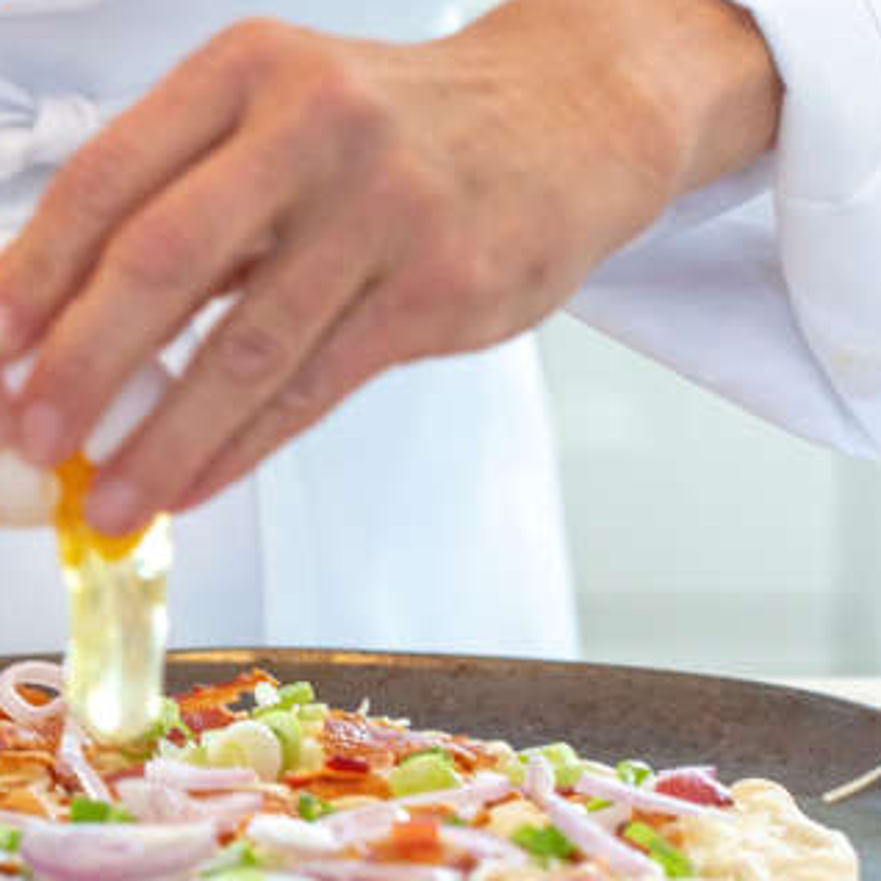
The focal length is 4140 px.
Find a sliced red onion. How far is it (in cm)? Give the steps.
Position in the image: (114, 854)
Endpoints: (23, 860), (214, 849)
Size in the image = sqrt((214 - 23)^2 + (860 - 849)^2) = 191 px
Physical size ≈ 4.0 cm
Distance = focal length * physical size / size in the image = 4140 * 4.0 / 191 = 86.7 cm
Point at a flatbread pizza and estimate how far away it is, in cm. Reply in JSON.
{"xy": [126, 874], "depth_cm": 85.5}
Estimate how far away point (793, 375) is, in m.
1.10
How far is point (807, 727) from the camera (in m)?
1.05
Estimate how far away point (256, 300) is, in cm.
82.9
